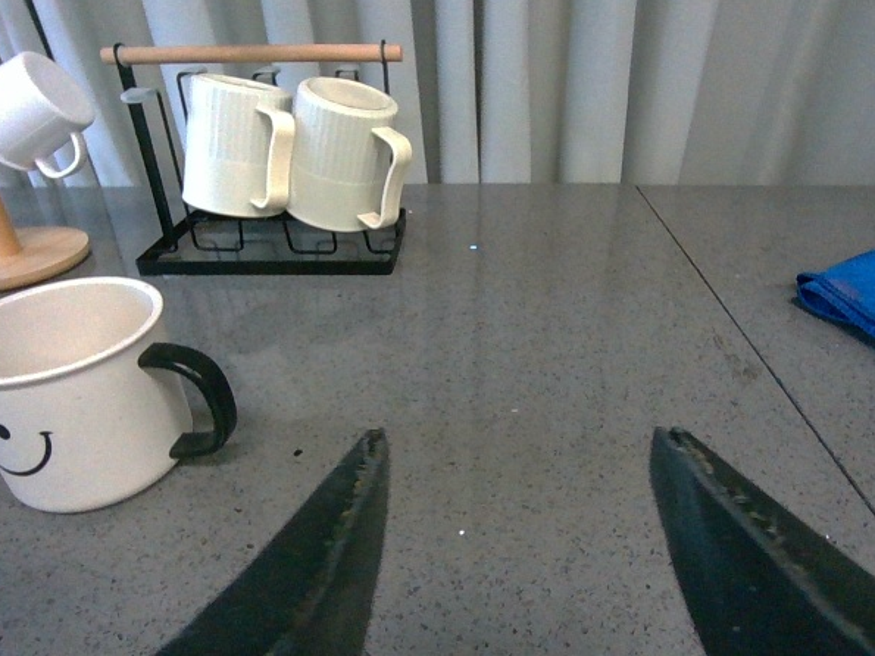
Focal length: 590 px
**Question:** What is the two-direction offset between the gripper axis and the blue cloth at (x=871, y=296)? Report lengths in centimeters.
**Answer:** Right: 28.1 cm / down: 12.3 cm

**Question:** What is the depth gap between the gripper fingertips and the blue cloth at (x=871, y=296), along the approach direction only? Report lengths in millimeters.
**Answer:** ~278 mm

